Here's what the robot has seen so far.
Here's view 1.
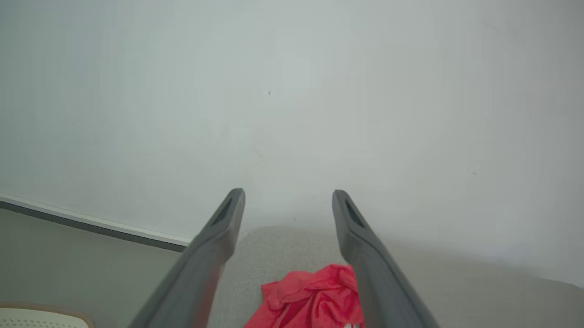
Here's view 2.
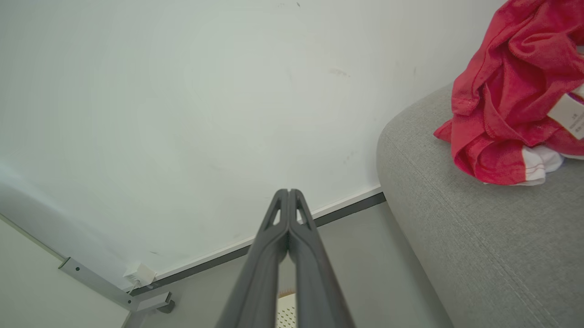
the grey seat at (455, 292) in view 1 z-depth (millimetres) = 407
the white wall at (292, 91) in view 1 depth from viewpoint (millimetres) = 425
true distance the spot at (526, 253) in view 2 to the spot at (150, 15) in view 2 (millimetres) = 722
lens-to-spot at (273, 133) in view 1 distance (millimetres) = 467
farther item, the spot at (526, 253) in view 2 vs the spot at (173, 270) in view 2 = spot at (173, 270) in view 2
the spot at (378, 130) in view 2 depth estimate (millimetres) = 610
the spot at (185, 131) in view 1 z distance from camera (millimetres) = 481
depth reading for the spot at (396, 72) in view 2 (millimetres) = 526
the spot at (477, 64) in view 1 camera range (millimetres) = 363
